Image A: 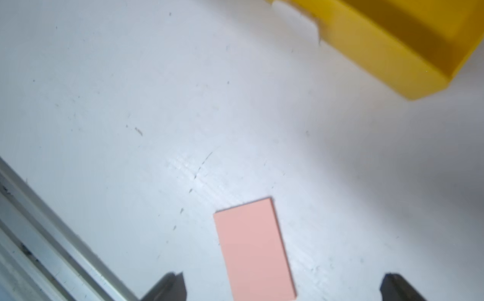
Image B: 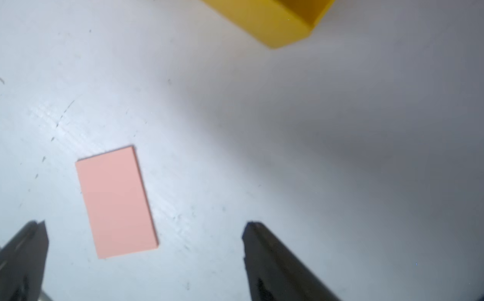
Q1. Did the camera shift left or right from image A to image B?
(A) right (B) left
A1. (A)

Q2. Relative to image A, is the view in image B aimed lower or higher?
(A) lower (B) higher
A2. (A)

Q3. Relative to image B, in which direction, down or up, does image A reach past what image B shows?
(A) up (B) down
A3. (A)

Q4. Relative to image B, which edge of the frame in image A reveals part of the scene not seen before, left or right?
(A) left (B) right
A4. (A)

